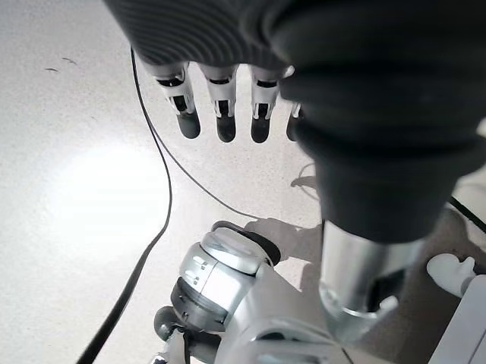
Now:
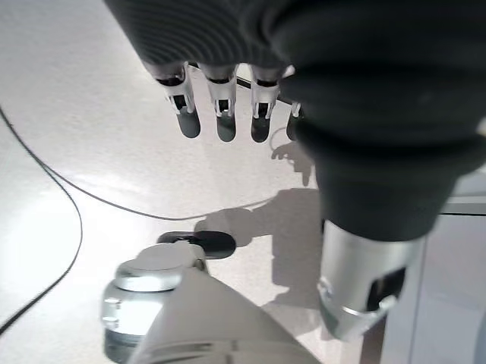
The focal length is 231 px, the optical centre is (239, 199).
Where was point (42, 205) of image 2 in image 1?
[136, 158]
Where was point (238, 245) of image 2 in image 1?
[281, 259]
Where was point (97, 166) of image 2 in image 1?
[190, 142]
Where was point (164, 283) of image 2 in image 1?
[242, 265]
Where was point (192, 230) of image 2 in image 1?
[244, 227]
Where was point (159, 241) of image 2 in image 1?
[213, 226]
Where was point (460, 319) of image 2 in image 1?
out of view
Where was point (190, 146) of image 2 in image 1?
[271, 152]
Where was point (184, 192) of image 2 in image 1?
[251, 191]
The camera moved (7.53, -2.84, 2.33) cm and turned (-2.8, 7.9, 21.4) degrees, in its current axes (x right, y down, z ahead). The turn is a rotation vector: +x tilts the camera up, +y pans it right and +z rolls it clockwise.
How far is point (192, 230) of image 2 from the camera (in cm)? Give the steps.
In image 1: (244, 227)
Lens distortion: small
With the camera's turn undone = (244, 227) rotated by (2.8, -7.9, -21.4) degrees = (221, 218)
Shift in x = 221 - 192 = 29 px
Pixels from centre = 221 - 239 = -18 px
Depth = (focal length · move right - pixels from centre · move ahead) / shift = (231 · 7.53 - (-18) · 2.33) / 29 = (1739.43 - (-41.94)) / 29 = 1781.37 / 29 = 61.4 cm
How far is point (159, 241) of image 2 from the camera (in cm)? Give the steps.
In image 1: (213, 226)
Lens distortion: small
With the camera's turn undone = (213, 226) rotated by (2.8, -7.9, -21.4) degrees = (191, 229)
Shift in x = 191 - 159 = 32 px
Pixels from centre = 191 - 239 = -48 px
Depth = (focal length · move right - pixels from centre · move ahead) / shift = (231 · 7.53 - (-48) · 2.33) / 32 = (1739.43 - (-111.84)) / 32 = 1851.27 / 32 = 57.9 cm
